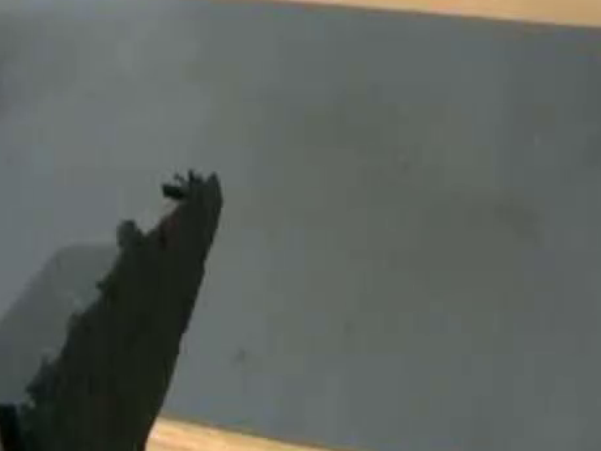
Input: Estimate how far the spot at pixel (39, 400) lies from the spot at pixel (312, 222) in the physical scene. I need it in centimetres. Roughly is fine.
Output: Roughly 26 cm.
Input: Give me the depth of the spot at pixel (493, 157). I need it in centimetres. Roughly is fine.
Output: Roughly 38 cm.
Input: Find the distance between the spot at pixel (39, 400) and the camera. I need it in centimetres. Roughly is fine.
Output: Roughly 8 cm.
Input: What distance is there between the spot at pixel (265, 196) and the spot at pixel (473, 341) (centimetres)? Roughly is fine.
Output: Roughly 14 cm.
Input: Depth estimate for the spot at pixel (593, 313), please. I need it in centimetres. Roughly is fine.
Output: Roughly 27 cm.
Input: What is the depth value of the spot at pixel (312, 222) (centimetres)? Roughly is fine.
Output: Roughly 34 cm.
